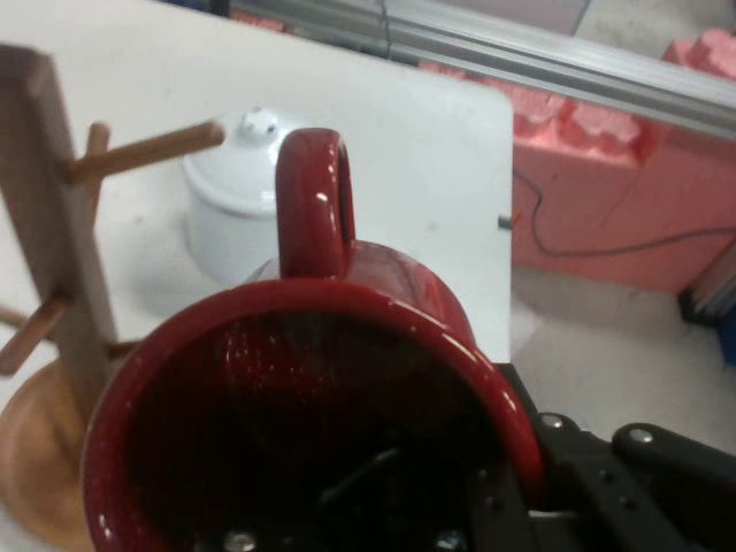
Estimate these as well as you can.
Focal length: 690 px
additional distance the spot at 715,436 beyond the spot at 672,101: 30.2 cm.
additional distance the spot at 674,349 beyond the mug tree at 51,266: 114.8 cm.
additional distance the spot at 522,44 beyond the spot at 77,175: 73.1 cm.
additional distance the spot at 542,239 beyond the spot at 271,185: 89.5 cm.
